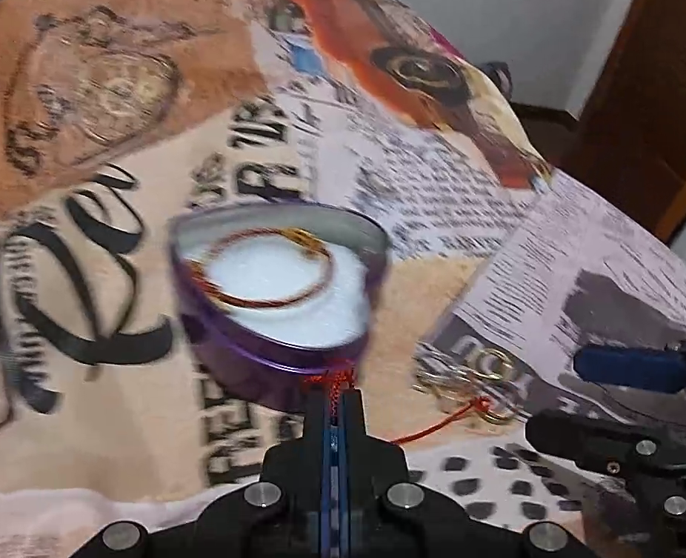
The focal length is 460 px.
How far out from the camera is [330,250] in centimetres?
21.0

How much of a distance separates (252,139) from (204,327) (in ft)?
0.576

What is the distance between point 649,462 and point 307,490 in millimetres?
104

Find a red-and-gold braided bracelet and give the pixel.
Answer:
(272, 271)

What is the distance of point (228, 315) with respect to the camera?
0.158 meters

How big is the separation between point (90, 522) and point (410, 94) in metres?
0.617

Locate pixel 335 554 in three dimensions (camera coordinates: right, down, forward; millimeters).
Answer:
(-1, 49, 71)

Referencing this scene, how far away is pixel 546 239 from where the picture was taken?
294 mm

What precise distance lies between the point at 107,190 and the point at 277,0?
589mm

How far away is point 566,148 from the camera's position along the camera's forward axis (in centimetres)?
187.8

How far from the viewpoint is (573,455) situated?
0.448 feet

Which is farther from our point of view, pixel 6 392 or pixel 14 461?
pixel 6 392

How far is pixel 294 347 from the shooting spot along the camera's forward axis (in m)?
0.152

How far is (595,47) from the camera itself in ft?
5.694

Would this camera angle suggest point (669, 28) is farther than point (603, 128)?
No

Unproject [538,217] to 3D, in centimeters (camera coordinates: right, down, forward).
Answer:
(14.4, -4.6, 31.2)

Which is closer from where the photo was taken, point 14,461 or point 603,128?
point 14,461

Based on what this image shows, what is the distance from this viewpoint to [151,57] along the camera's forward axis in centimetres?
45.7
